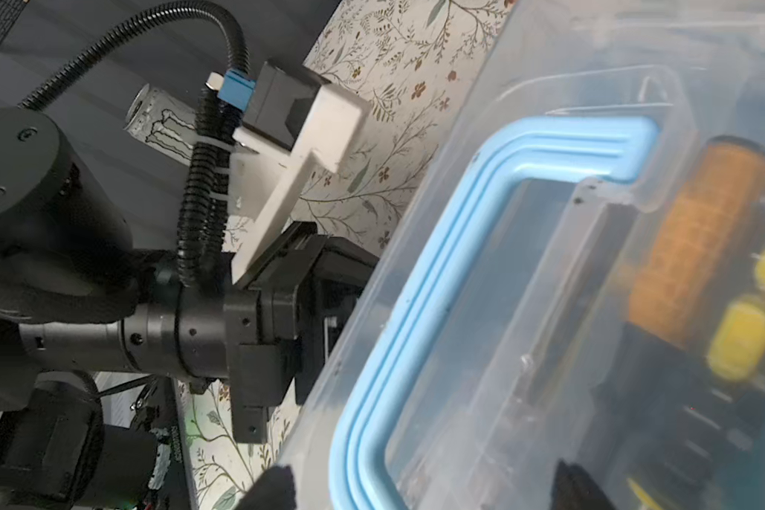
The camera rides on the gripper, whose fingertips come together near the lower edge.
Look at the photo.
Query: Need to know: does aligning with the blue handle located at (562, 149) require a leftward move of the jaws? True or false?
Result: False.
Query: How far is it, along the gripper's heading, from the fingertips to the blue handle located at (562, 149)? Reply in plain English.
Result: 2.9 inches along the approach axis.
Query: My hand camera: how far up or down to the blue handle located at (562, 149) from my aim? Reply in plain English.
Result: 1.5 inches up.
